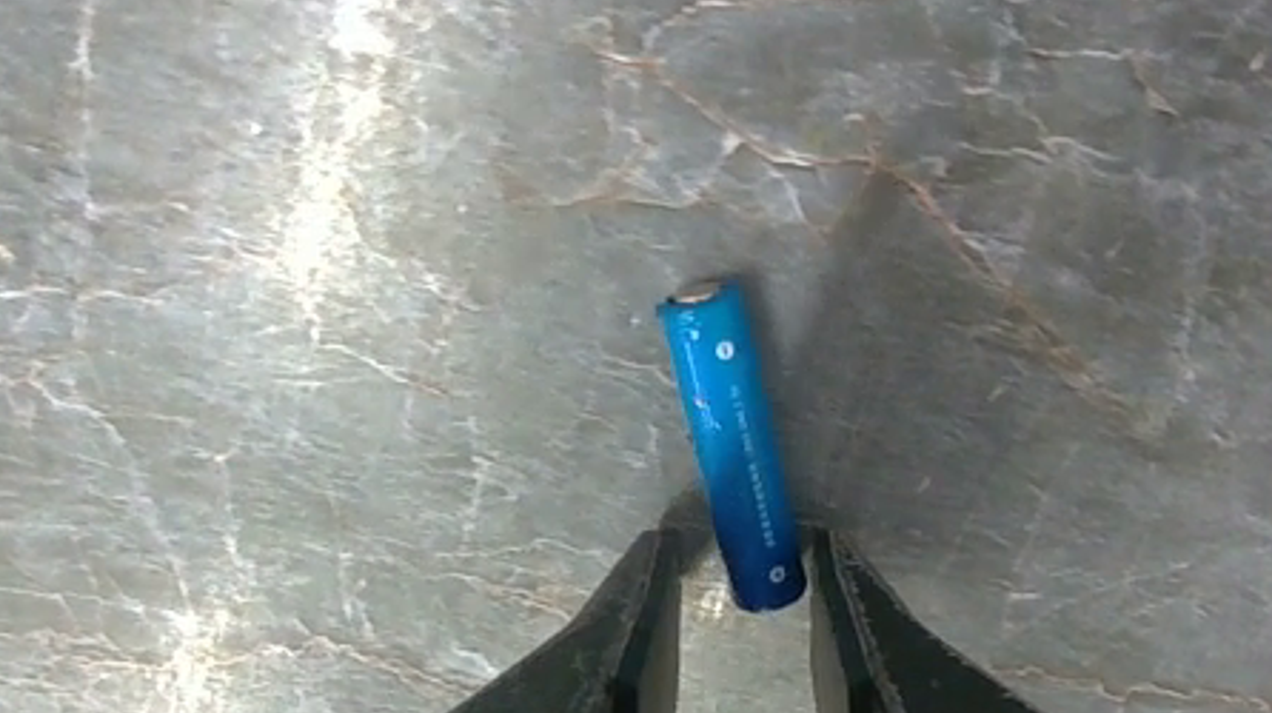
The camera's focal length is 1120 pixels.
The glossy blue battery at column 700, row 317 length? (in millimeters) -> Approx. 44 millimeters.
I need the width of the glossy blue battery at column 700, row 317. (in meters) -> Approx. 0.010 meters.
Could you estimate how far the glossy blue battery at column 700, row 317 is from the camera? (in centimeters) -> Approx. 13.4 centimeters.
